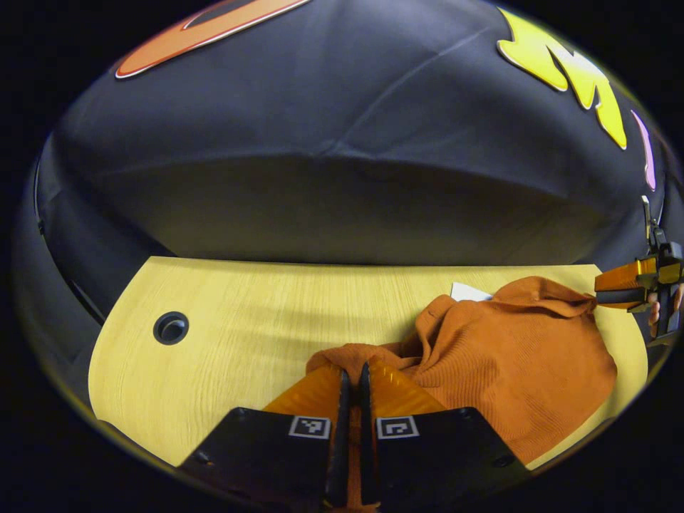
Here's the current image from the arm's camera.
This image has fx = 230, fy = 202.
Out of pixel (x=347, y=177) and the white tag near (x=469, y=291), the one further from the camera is the white tag near (x=469, y=291).
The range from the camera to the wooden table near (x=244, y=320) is 230 millimetres.
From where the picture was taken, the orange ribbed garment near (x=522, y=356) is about 153 millimetres away.
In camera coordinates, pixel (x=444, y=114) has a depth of 134 millimetres.
